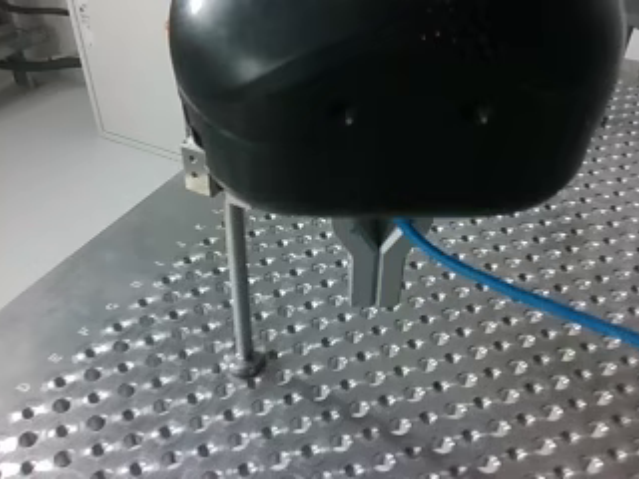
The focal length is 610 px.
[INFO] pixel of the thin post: (238, 290)
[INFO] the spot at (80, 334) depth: 31.0 centimetres
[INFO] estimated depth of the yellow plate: Not visible
